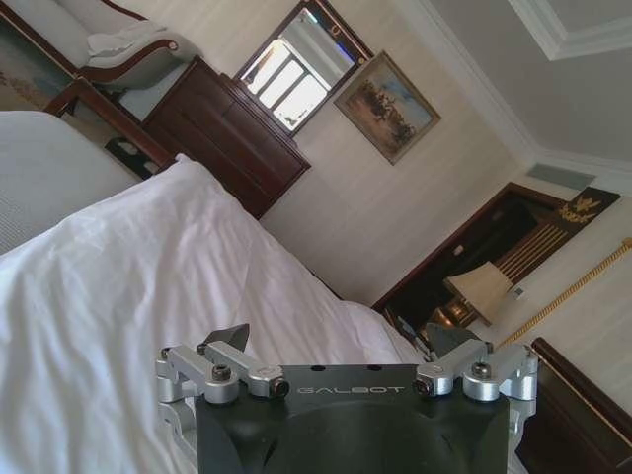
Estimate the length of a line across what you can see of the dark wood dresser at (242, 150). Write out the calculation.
True span ≈ 114.0 cm
Endpoints: (170, 90), (287, 188)
Span in the image = √((287 − 170)² + (188 − 90)²) = 153 px
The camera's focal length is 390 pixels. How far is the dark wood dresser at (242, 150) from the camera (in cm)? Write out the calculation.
Depth = focal length × true span ÷ span in the image = 390 × 114.0 ÷ 153 = 290.6 cm
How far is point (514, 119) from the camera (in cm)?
357.2
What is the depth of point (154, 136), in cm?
297.2
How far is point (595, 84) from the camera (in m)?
2.38
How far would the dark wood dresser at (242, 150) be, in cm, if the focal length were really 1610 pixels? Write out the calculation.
Depth = focal length × true span ÷ span in the image = 1610 × 114.0 ÷ 153 = 1199.6 cm
